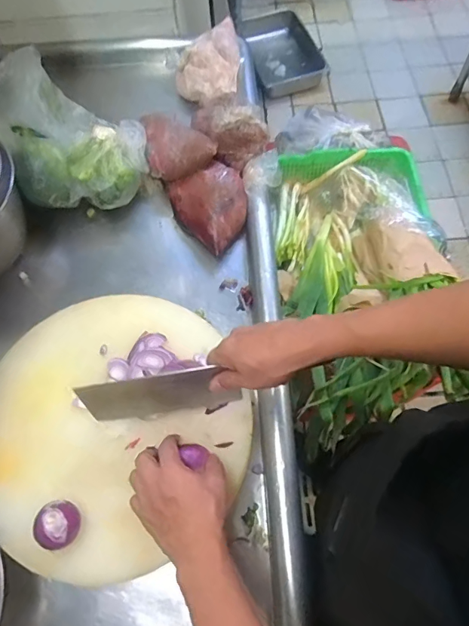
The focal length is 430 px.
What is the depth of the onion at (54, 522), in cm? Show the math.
Edge pixels: (57, 500), (57, 550)
Real size: about 5.7 cm
Apparent size = 550 - 500 = 50 px
Depth = focal length * real size / apparent size = 430 * 5.7 / 50 = 49.0 cm
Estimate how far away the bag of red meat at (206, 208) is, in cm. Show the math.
Edge pixels: (183, 178), (222, 255)
Real size: about 15.1 cm
Apparent size = sqrt((222 - 183)^2 + (255 - 178)^2) = 86 px
Depth = focal length * real size / apparent size = 430 * 15.1 / 86 = 75.5 cm
